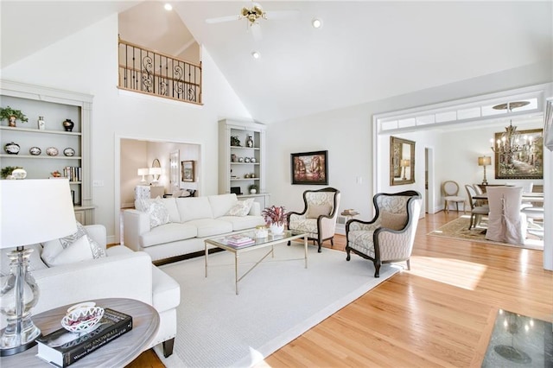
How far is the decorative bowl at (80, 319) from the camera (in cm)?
122.0
